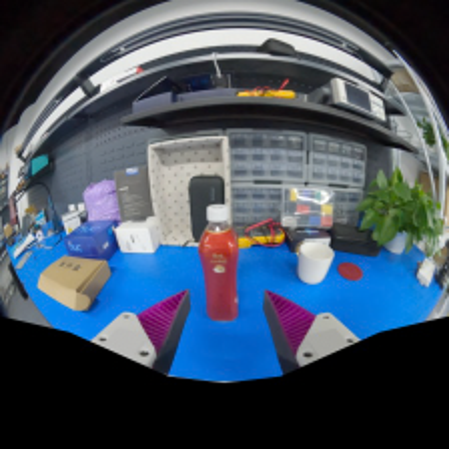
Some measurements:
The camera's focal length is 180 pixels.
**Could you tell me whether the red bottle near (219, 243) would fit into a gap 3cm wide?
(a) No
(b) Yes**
a

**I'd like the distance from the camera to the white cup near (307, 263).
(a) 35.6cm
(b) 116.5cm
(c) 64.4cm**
a

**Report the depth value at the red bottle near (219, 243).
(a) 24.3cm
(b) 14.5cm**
a

